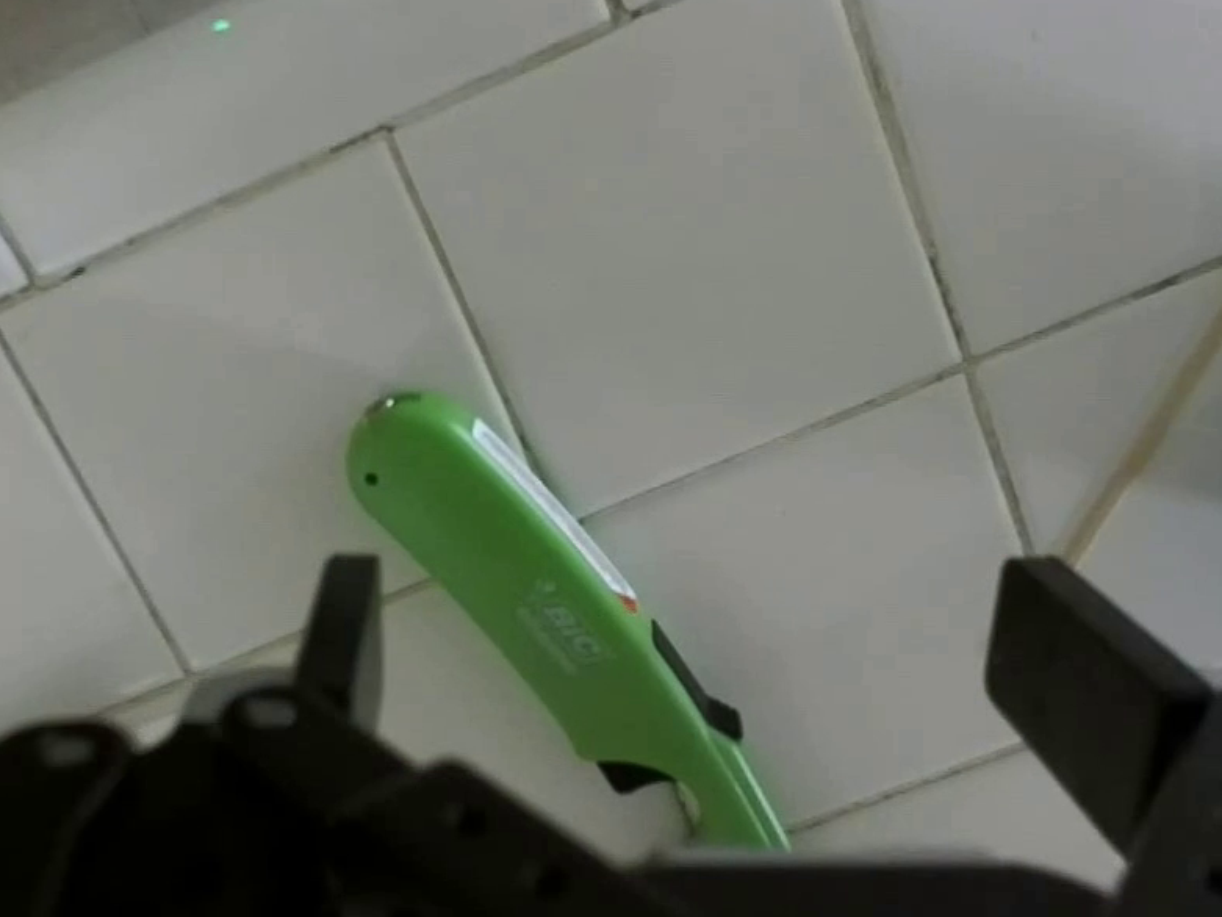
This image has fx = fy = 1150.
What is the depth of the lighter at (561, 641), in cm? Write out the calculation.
Real size ≈ 3.7 cm
Edge pixels: (520, 678), (629, 583)
Apparent size = √((629 - 520)² + (678 - 583)²) = 145 px
Distance from the camera = focal length × real size / apparent size = 1150 × 3.7 / 145 = 29.3 cm
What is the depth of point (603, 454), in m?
0.302
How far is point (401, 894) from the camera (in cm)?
8.9
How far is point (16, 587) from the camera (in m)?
0.313
